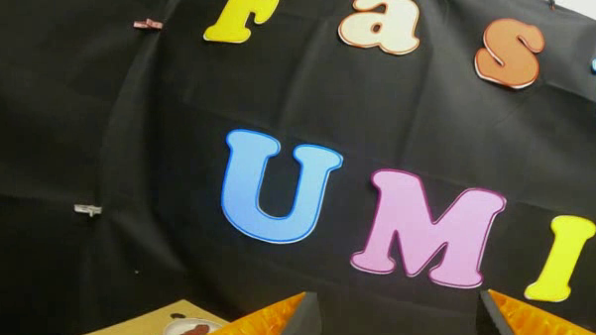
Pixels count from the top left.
[request] distance from camera to point (x=551, y=60)? Use mm. Roughly is fine.
[reply] 679
[request] 500 millimeters: is point (x=234, y=200) farther than that from the camera? Write 1 for yes and 0 for no.
[reply] 1
[request] Estimate the distance that separates point (x=350, y=117) and point (x=234, y=200). Use mm. Roughly is fine.
[reply] 402
[request] what is distance between point (x=392, y=126) and point (x=525, y=58)
Use mm. Roughly is fine.
[reply] 466
